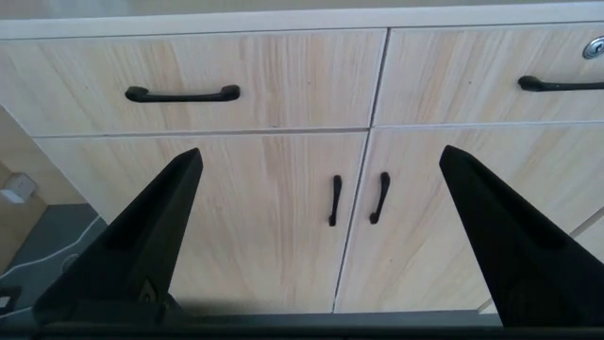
Any idea how far point (58, 42) is from point (290, 124)? Give it in cm. Leave out the unit.
25.7
Any idea how far point (55, 271) is from point (375, 90)? Give it in cm. Leave out the unit.
131.6
Any idea how far point (37, 273) is from point (278, 124)? Give it in cm. Leave out the unit.
125.0
Is point (58, 42) farther from the camera than point (278, 124), or is it the other way around?
point (278, 124)
I need to know which is nearer the camera, point (343, 66) or point (55, 271).
point (343, 66)
What's the distance from my viewpoint to point (290, 124)? Give it in cm. Leave out the unit.
40.6
Point (375, 90) or point (37, 273), farther from camera?
point (37, 273)
